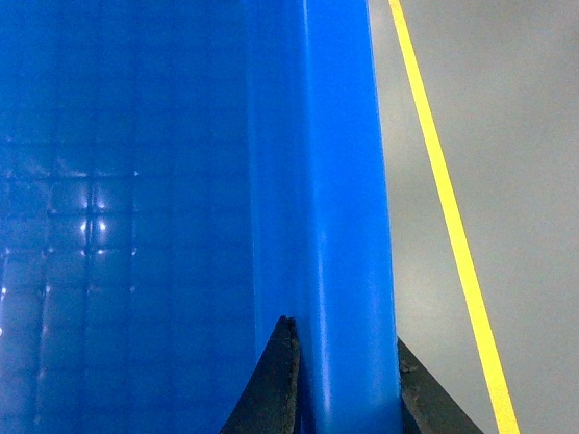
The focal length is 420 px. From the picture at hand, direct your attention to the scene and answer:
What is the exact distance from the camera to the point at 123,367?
0.211 meters

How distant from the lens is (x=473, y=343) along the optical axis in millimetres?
1340

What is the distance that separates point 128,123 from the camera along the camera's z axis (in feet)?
0.789

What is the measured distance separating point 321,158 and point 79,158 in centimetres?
19.6

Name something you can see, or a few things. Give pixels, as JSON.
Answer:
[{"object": "grey floor", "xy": [519, 132]}]

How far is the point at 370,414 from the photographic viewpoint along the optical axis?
6.9 centimetres

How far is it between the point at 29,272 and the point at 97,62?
0.127m

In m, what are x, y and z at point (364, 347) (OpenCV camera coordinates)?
(0.013, 0.023, 0.072)

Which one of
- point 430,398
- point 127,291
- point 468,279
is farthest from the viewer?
point 468,279

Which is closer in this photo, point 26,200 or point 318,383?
point 318,383

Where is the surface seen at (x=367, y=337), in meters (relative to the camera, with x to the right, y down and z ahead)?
(0.014, 0.021, 0.073)

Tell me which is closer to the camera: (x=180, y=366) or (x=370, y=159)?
(x=370, y=159)

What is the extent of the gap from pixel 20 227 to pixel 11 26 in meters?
0.129

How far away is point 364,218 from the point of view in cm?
7.7

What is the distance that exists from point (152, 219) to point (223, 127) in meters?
0.067

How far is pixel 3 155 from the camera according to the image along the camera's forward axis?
9.14 inches

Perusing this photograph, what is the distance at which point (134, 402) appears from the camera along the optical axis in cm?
21.1

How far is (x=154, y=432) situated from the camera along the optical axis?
0.701ft
